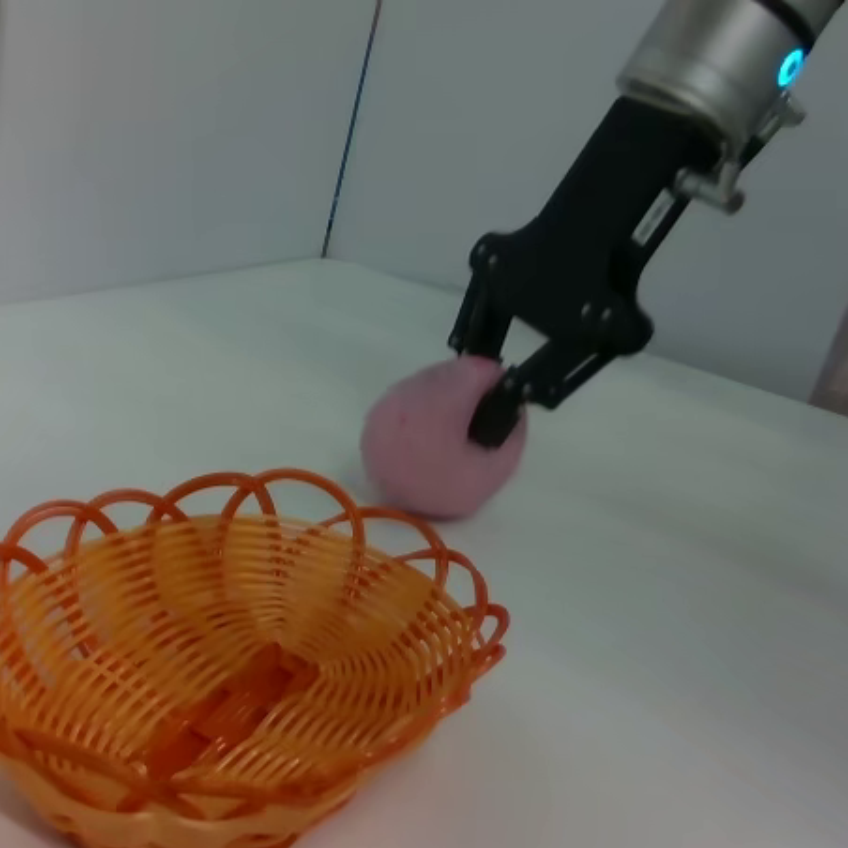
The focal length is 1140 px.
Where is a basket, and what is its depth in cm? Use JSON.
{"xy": [214, 685], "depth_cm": 32.0}
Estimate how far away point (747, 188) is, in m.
0.79
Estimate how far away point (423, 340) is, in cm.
73.2
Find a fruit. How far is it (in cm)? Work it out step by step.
Pixel: (432, 443)
Edge pixels: (409, 377), (481, 505)
Apparent span = √((481 - 409)² + (505 - 377)²) = 147 px
Physical span ≈ 6.0 cm
Depth = focal length · physical span / apparent span = 1140 · 6.0 / 147 = 46.5 cm
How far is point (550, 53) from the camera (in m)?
0.82
